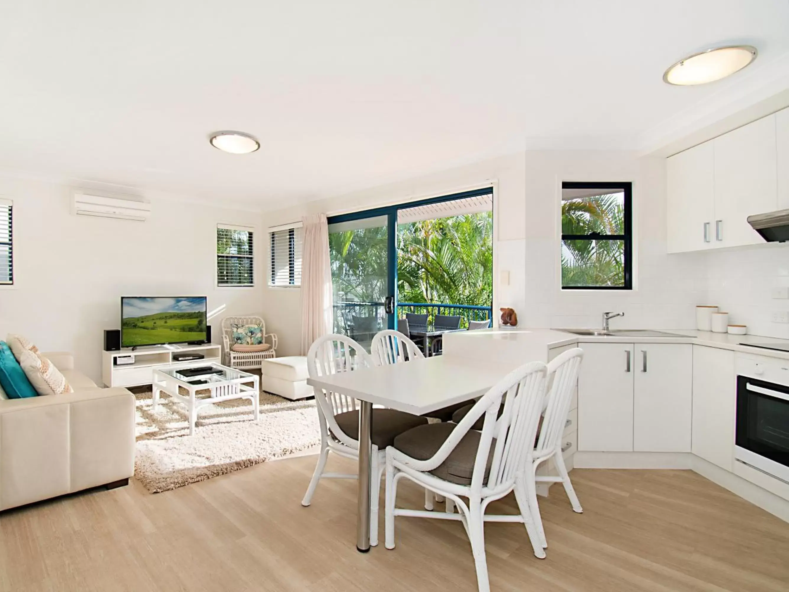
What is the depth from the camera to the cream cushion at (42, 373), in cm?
264.1
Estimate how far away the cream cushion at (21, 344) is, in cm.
303.9
